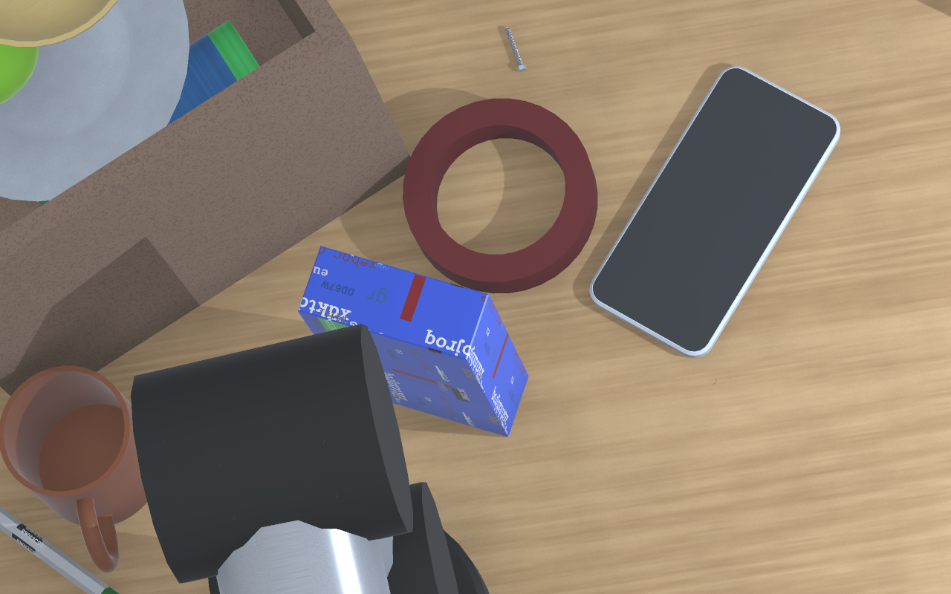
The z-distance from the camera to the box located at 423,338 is 1.81 m.
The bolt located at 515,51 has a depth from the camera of 2.02 m.
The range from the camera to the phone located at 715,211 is 1.98 m.
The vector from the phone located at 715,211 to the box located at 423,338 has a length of 0.24 m.
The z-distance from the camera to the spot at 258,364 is 1.70 m.
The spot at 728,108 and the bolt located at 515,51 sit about 0.13 m from each other.
